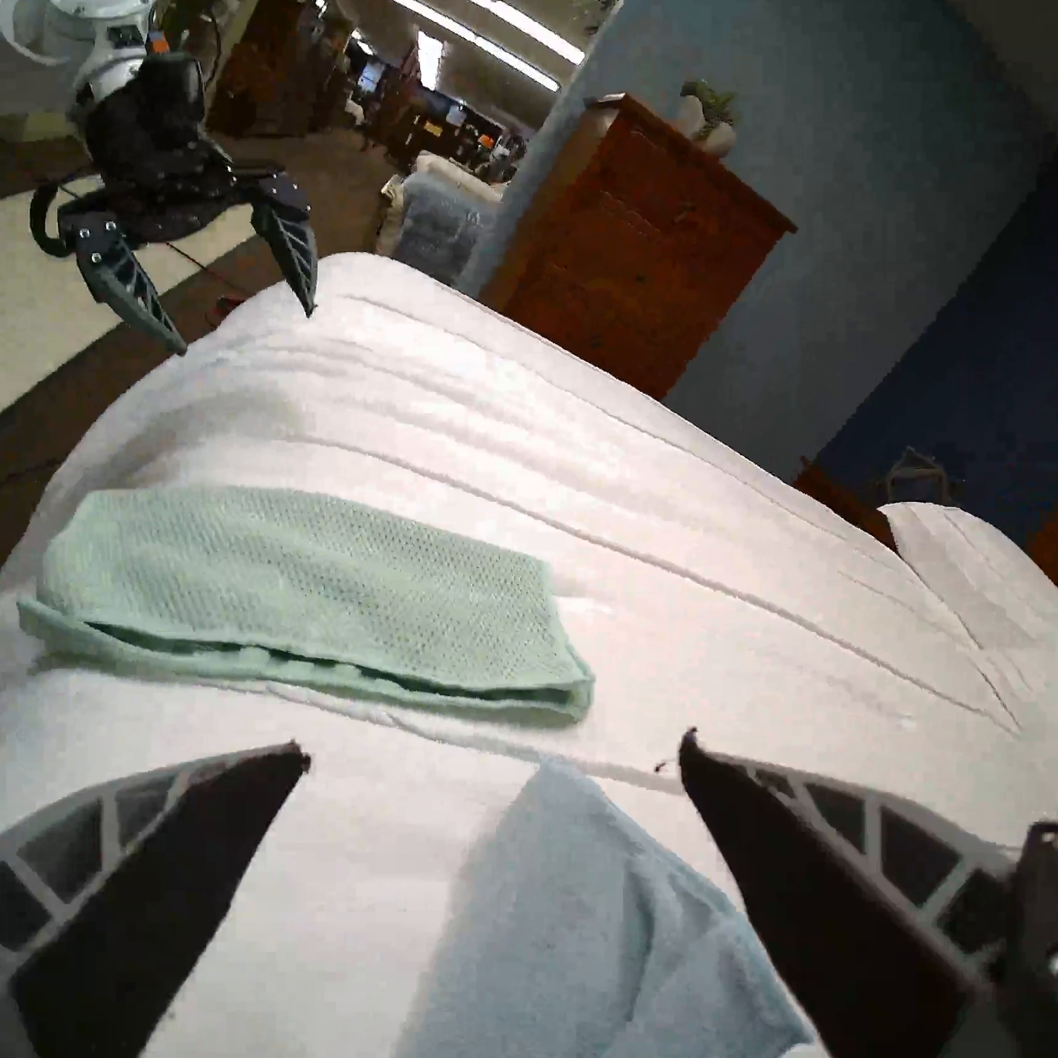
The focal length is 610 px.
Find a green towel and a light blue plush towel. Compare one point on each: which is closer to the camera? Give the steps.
Green towel: at (232, 582), depth ≈ 27.6 cm
Light blue plush towel: at (604, 1008), depth ≈ 18.0 cm
Depths: 18.0 < 27.6
Answer: light blue plush towel
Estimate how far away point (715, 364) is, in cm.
234.7
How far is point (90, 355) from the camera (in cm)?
165.6
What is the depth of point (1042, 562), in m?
1.59
